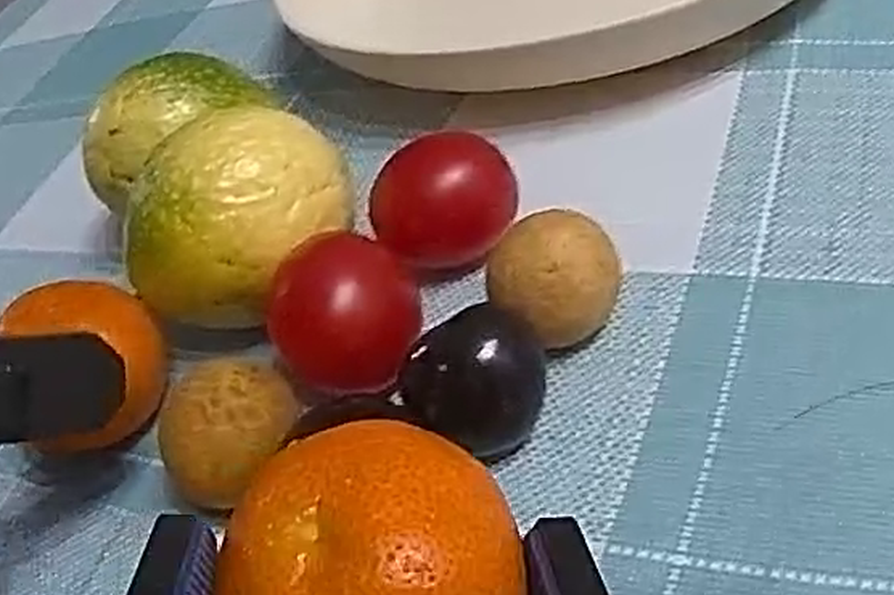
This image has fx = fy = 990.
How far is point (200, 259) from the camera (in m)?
0.19
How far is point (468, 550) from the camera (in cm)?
10.8
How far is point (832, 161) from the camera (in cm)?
17.9
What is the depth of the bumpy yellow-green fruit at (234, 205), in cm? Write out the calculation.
Real size ≈ 4.8 cm
Endpoints: (147, 300), (309, 126)
Size in pixels = √((309 − 147)² + (300 − 126)²) = 238 px
Distance from the camera = focal length × real size / size in pixels = 990 × 4.8 / 238 = 20.0 cm
